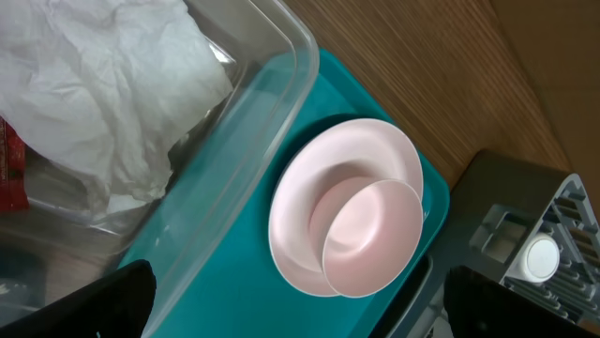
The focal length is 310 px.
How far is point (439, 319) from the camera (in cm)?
34.4
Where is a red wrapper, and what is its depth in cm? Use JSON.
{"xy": [15, 169], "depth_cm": 16.3}
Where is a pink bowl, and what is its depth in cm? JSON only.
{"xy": [366, 228], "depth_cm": 34.0}
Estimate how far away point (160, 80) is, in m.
0.197
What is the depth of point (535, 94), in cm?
43.9
